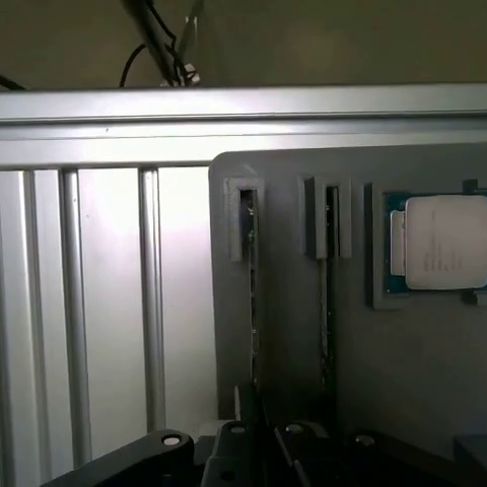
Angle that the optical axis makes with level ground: 86 degrees
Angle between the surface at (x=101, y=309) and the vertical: 90 degrees
